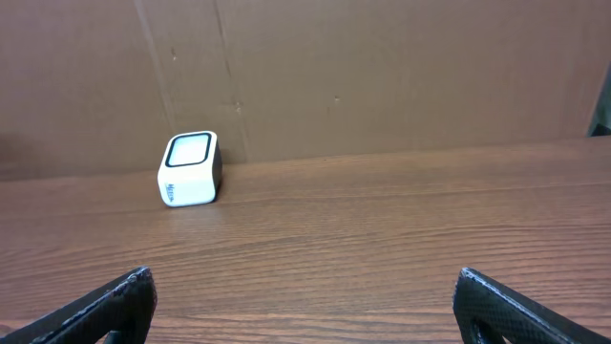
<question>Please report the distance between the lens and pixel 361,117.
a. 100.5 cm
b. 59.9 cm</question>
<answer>b</answer>
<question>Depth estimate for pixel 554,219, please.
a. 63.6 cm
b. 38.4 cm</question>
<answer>b</answer>
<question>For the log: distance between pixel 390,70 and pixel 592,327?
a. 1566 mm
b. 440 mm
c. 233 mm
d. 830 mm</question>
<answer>b</answer>
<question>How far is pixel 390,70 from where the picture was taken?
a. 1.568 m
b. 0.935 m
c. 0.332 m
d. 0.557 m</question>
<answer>d</answer>
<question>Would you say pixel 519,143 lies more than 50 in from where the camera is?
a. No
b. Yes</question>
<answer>a</answer>
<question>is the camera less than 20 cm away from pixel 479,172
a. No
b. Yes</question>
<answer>a</answer>
